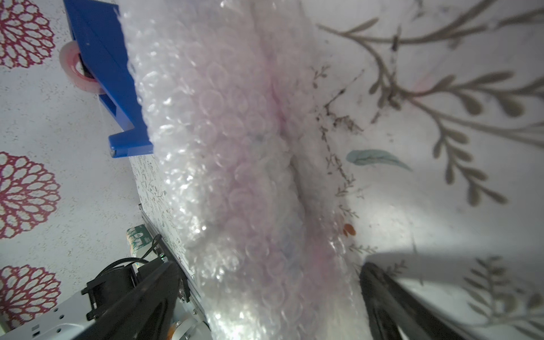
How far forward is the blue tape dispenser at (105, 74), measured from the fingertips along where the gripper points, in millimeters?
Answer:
146 mm or so.
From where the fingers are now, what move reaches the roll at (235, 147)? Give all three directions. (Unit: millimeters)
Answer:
You'd move 16 mm to the left, 57 mm up and 16 mm forward.
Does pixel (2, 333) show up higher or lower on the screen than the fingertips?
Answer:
In the photo, pixel (2, 333) appears lower than the fingertips.
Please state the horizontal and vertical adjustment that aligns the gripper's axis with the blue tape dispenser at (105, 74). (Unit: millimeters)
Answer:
Slide 167 mm to the left and 80 mm up.
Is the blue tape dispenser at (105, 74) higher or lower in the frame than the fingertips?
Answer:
In the frame, the blue tape dispenser at (105, 74) appears higher than the fingertips.
